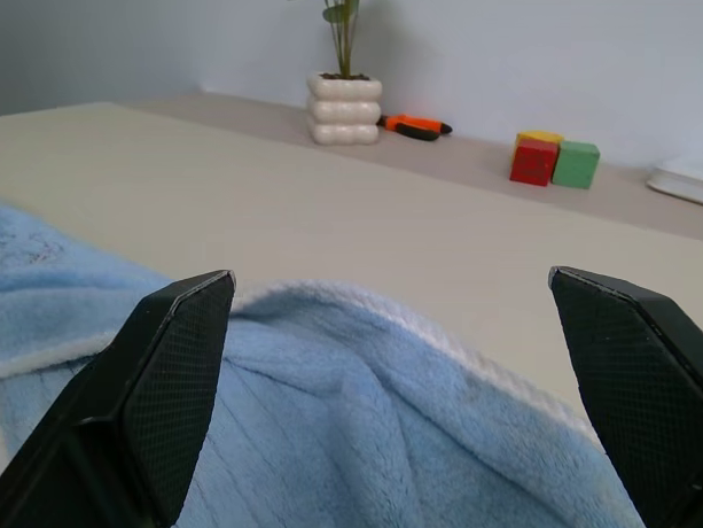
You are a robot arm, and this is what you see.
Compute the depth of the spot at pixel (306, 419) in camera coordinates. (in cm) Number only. 18.1
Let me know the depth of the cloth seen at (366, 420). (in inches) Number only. 6.5
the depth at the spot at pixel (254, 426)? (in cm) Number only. 17.5
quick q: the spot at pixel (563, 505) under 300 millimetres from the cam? yes
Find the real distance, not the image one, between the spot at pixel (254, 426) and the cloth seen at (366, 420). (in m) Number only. 0.044
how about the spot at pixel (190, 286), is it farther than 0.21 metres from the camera no
